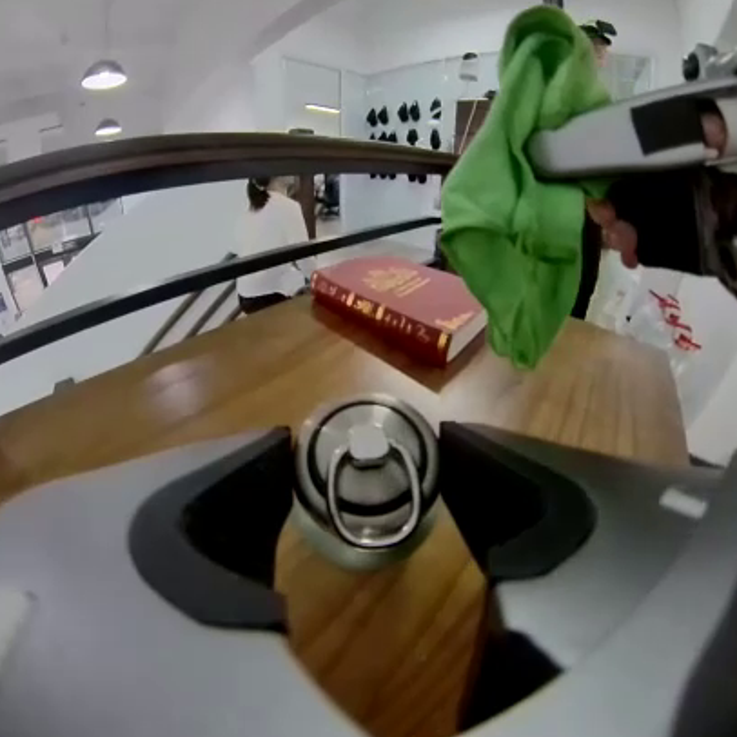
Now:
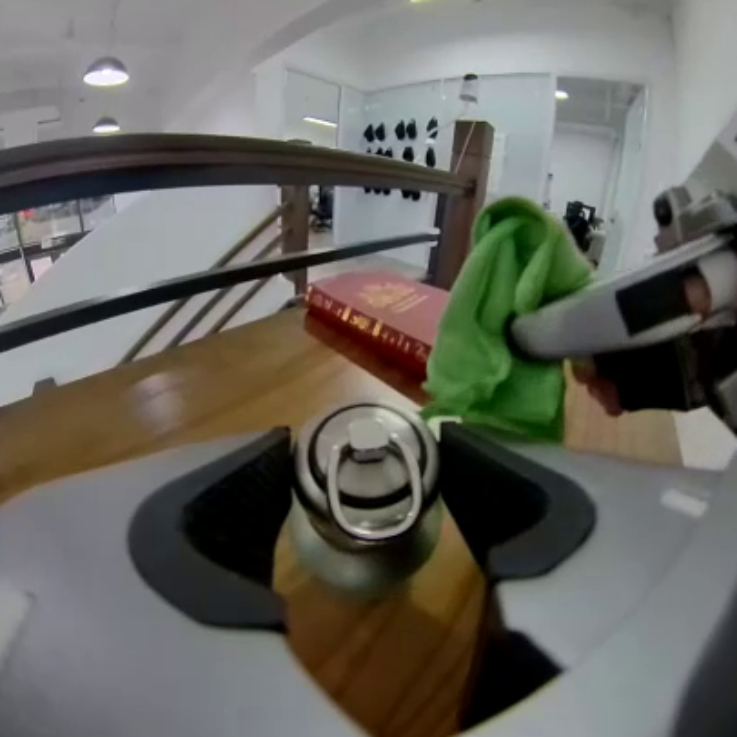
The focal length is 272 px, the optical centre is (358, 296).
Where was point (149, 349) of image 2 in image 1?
[168, 340]
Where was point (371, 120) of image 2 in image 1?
[373, 104]
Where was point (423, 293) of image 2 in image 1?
[427, 275]
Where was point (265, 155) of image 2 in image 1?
[265, 148]
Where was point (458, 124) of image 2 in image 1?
[460, 104]
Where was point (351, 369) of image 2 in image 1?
[356, 352]
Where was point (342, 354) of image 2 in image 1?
[347, 339]
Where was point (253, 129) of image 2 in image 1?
[254, 121]
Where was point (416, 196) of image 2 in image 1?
[422, 180]
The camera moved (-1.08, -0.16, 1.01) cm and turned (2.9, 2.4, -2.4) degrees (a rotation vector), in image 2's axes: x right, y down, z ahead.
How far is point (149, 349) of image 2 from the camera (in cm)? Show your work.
Same point in image 1: (168, 340)
Lens distortion: too large to triangulate
Depth ≈ 147.2 cm
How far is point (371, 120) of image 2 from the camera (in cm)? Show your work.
Same point in image 1: (373, 104)
Lens distortion: too large to triangulate
Depth ≈ 328.1 cm
